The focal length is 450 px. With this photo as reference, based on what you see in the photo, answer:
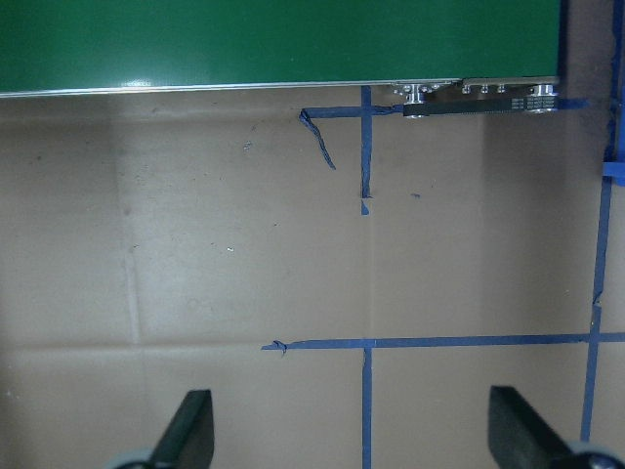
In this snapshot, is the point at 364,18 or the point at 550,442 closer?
the point at 550,442

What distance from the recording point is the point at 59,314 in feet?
1.589

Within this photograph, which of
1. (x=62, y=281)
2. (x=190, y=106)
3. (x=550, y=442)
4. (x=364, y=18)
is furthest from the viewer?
(x=62, y=281)

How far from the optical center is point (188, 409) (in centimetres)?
13.0

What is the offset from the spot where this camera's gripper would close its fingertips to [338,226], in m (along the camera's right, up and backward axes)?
(0.013, 0.066, -0.303)

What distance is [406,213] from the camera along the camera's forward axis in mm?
460

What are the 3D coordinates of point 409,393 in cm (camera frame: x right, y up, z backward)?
(10.3, -17.2, -49.2)

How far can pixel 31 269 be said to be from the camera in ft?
1.563

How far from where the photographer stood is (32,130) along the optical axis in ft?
1.482

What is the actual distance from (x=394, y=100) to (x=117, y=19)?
0.825 feet

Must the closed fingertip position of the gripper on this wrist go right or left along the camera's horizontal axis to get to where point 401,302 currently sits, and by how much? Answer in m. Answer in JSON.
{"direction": "right", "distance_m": 0.080}

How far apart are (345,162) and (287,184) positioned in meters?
0.061

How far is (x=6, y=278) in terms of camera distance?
47.9 cm

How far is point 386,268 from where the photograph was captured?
1.541 ft

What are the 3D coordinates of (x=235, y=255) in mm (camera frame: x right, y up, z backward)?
(-81, -22, -470)

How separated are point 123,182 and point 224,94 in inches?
5.33

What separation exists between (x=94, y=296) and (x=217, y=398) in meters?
0.171

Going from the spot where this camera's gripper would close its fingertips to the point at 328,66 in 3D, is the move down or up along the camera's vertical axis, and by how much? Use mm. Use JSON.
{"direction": "up", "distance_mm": 194}

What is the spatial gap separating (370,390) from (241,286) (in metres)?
0.179

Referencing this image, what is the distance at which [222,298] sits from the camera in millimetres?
479

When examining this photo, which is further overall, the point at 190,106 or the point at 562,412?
the point at 562,412

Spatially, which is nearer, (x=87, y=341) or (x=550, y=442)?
(x=550, y=442)

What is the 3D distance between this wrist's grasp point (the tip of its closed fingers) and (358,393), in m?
0.354

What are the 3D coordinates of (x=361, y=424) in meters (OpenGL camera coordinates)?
(0.052, -0.209, -0.500)

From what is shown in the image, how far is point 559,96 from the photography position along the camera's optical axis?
0.437 m

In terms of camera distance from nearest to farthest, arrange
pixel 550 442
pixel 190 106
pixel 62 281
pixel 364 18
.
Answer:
pixel 550 442, pixel 364 18, pixel 190 106, pixel 62 281

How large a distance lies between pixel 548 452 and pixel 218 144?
1.314ft
